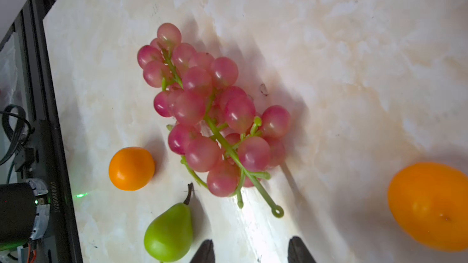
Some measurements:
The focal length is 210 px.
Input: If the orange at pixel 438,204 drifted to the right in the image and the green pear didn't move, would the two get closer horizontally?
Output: no
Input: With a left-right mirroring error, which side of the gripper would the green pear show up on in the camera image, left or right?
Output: right
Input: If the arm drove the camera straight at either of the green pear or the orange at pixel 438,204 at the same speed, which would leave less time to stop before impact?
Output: the orange
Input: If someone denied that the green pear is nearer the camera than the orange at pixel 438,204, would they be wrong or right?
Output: right
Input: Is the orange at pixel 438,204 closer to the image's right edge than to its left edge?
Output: yes
